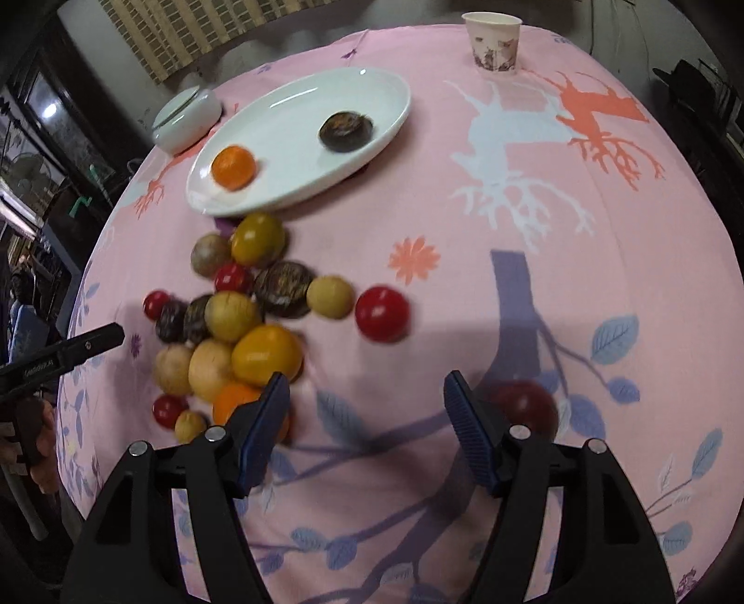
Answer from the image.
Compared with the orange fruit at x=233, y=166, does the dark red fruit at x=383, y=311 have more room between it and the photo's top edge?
yes
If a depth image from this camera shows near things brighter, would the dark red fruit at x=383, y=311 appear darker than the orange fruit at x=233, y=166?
no
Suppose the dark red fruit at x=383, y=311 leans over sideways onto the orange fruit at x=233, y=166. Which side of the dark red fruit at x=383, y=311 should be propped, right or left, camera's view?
left
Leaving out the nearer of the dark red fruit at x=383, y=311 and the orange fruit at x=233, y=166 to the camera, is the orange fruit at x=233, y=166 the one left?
yes
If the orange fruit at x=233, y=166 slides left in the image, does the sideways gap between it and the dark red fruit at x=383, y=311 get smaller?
no
